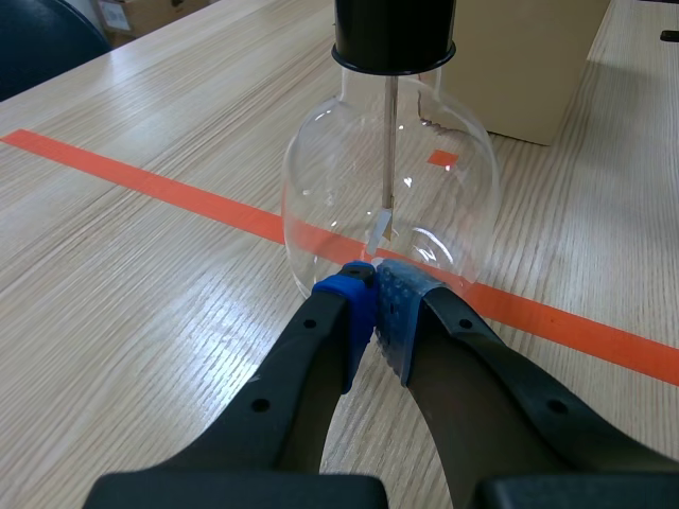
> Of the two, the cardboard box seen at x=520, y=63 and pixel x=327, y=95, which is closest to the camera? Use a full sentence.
Of the cardboard box seen at x=520, y=63 and pixel x=327, y=95, the shallower in depth is the cardboard box seen at x=520, y=63.
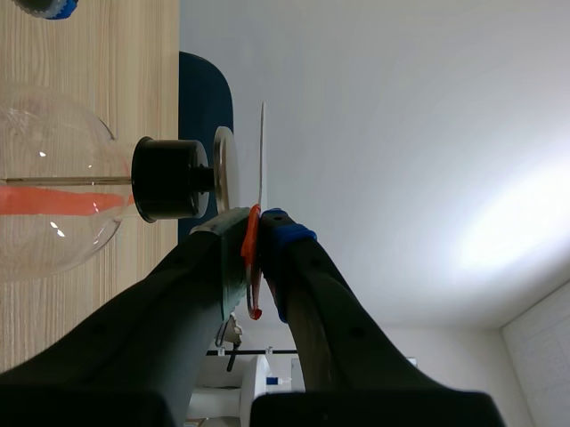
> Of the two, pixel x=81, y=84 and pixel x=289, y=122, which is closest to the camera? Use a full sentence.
Of pixel x=81, y=84 and pixel x=289, y=122, the shallower in depth is pixel x=81, y=84.
